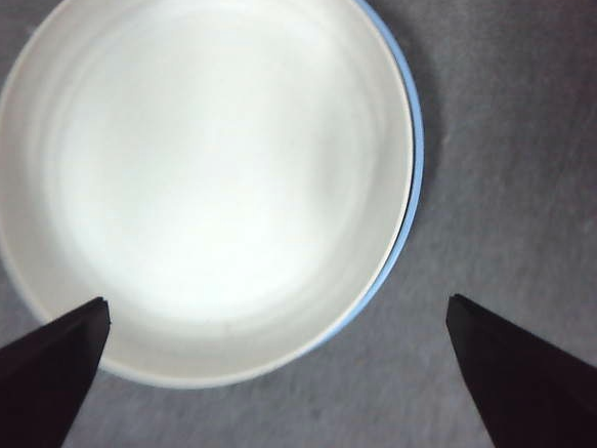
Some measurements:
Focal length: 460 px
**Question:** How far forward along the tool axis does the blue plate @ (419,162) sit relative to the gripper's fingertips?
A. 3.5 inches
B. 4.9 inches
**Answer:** A

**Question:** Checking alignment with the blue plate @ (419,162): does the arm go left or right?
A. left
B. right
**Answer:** B

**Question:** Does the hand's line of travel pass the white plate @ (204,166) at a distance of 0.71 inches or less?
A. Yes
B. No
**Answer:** B

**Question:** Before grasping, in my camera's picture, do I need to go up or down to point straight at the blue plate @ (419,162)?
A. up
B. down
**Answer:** A

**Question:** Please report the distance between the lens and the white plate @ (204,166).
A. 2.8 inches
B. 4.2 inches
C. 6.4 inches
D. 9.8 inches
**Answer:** D

